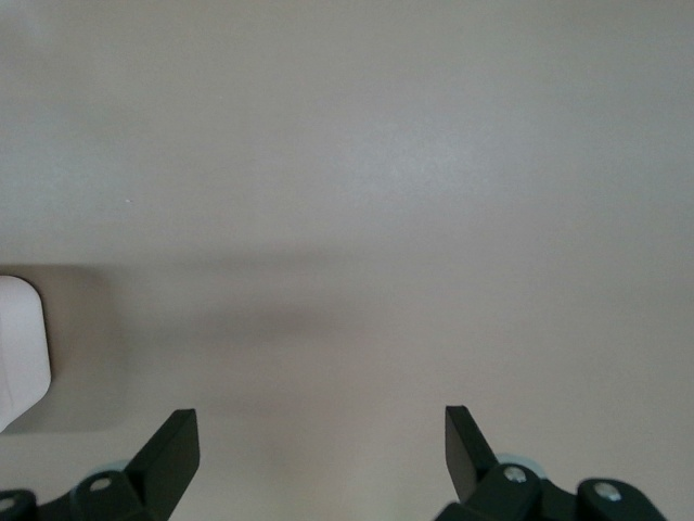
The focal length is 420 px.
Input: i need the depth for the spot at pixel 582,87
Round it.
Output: 22 inches.
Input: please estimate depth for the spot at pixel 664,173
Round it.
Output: 23 inches.
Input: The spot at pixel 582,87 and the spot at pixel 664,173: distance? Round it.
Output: 7 inches.
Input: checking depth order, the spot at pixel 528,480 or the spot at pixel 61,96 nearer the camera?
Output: The spot at pixel 528,480.
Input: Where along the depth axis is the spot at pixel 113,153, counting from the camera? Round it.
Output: 22 inches.
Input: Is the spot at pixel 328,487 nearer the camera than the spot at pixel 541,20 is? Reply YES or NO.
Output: NO.
